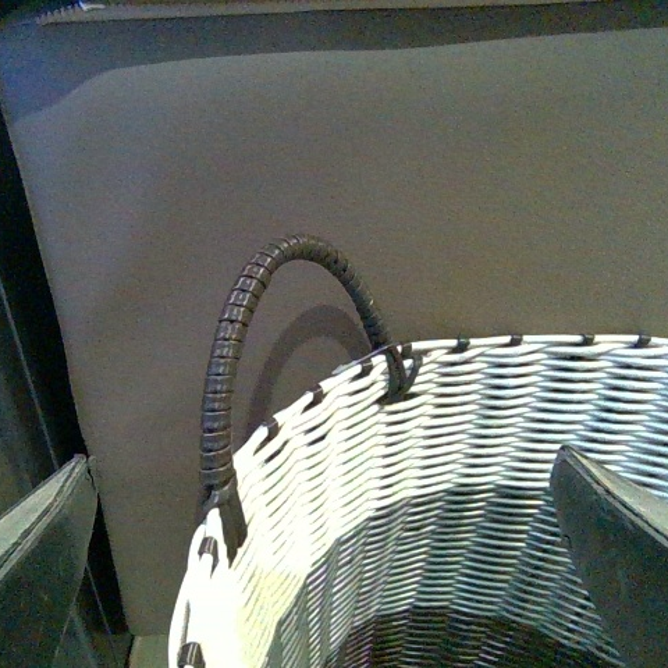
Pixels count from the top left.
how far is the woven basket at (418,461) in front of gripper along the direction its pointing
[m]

0.185

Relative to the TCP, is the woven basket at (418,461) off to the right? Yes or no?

yes

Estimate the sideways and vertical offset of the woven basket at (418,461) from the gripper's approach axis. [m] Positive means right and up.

[0.087, -0.167]

